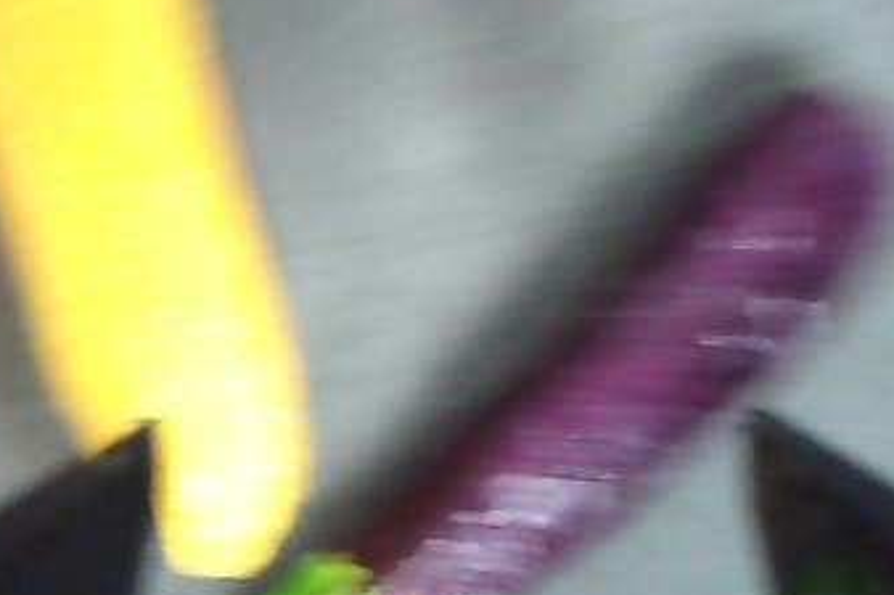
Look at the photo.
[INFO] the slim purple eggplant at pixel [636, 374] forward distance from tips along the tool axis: 9.3 centimeters.
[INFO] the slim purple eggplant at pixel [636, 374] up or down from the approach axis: Down.
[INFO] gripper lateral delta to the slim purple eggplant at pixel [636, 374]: Right by 3.5 centimeters.
